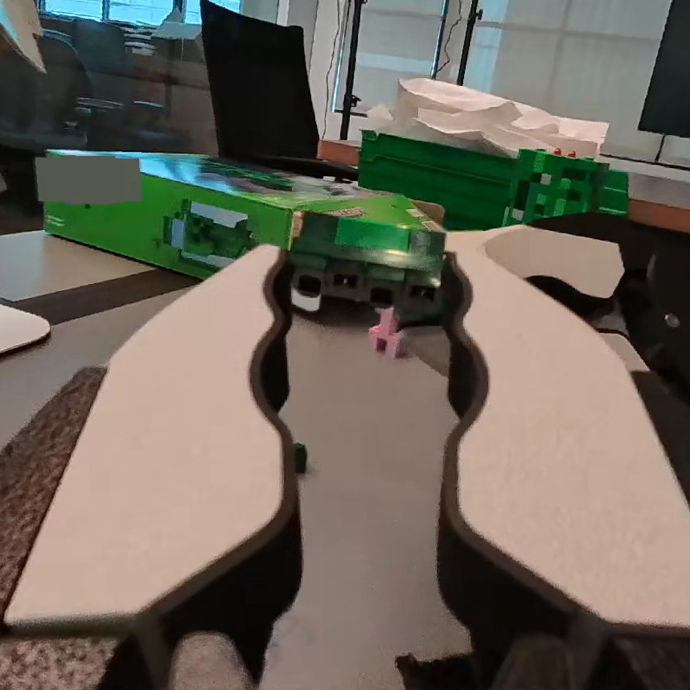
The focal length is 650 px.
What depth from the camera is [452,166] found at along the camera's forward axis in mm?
728

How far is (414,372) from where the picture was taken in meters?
0.417

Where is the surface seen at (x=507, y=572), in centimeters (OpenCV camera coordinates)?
(1.7, 2.3, 6.9)

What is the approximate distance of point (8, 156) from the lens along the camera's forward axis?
130.28 inches

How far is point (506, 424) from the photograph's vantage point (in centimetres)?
8.5

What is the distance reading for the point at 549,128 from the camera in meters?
0.680

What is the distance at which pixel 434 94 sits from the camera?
0.716 meters

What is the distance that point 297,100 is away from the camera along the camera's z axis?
1701 mm

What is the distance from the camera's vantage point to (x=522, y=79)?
4111 millimetres

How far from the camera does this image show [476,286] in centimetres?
11.1
